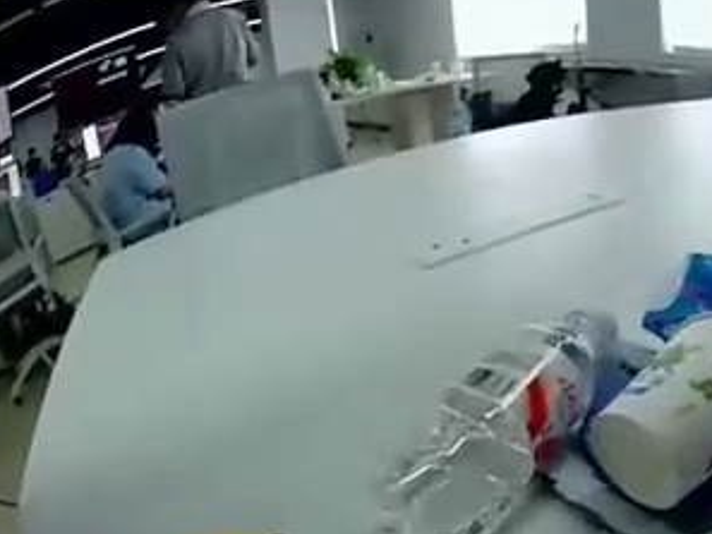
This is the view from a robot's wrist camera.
Range to the point at 408,377? Report lengths in cm.
35.0
Range to the point at 133,123? Report lengths in cm.
294.7
Range to the point at 341,99? Report lengths in cm.
340.9
Range to the point at 674,149? Report lengths in cm.
77.0
Range to the point at 334,391? Report lengths in cm.
35.7
Range to the point at 703,39? Report lengths in cm.
214.7
